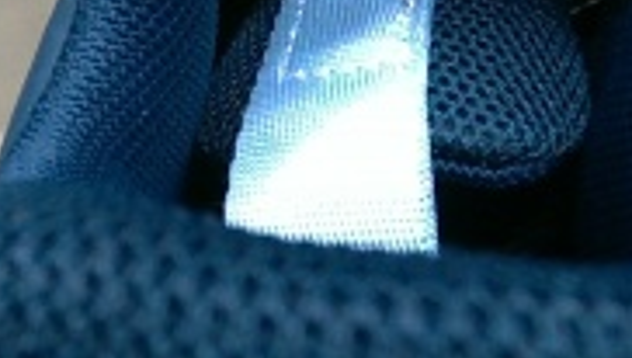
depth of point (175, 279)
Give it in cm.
Point (175, 279) sits about 4.8 centimetres away.
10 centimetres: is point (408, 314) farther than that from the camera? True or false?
false
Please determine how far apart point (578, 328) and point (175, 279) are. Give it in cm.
Looks like 2.5 centimetres.
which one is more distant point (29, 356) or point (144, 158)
Point (144, 158) sits farther back.
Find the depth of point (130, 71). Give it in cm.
6.7 centimetres.
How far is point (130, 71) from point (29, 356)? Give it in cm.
~2.9 centimetres
